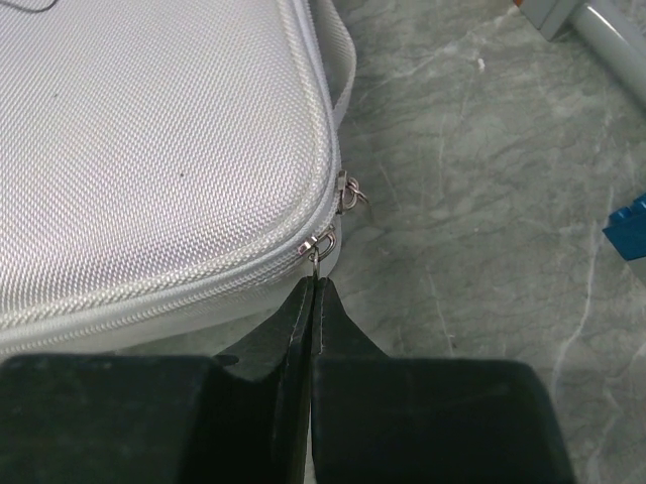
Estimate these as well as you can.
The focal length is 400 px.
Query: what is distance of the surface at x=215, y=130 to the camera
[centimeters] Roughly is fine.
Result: 12 cm
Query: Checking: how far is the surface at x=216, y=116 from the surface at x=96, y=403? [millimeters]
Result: 106 mm
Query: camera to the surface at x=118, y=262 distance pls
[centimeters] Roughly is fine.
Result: 11 cm
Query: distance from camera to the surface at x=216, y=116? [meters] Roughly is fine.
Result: 0.12 m
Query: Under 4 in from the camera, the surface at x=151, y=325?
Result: no
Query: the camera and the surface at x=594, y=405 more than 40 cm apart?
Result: no
